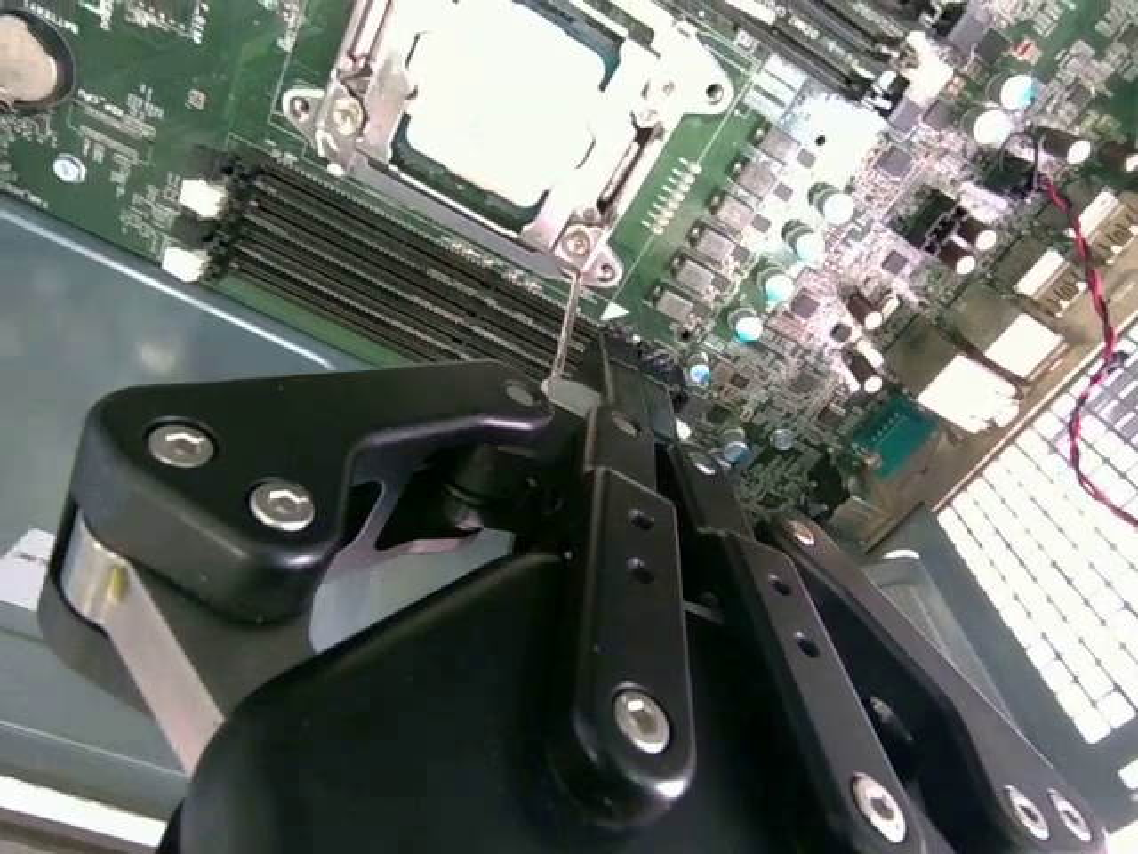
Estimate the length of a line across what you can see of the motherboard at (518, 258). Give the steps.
Real span ≈ 27.4 cm
Edges: (150, 258), (1119, 258)
Apparent span = 1119 − 150 = 969 px
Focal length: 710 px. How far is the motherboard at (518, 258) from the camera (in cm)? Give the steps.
Distance = focal length × real span ÷ apparent span = 710 × 27.4 ÷ 969 = 20.1 cm
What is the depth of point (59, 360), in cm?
16.6
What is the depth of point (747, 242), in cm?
20.3
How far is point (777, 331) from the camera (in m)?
0.218
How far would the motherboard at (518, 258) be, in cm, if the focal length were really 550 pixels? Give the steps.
Distance = focal length × real span ÷ apparent span = 550 × 27.4 ÷ 969 = 15.6 cm
